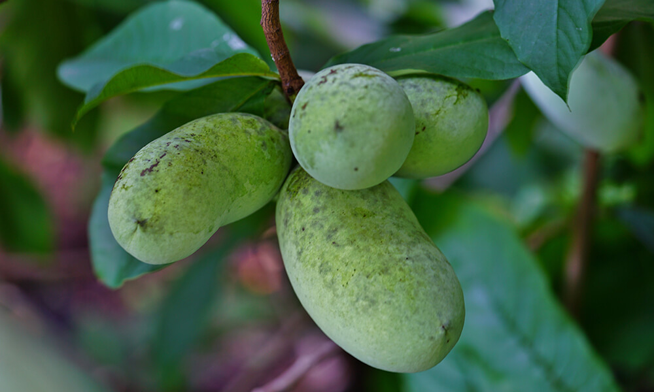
Measured across, the elongated green fruit @ (x=368, y=274) comes to 60 millimeters.
The elongated green fruit @ (x=368, y=274) has a depth from the camera of 298 millimeters.
The cluster of pawpaw fruit @ (x=322, y=202) has a width of 139 millimeters.
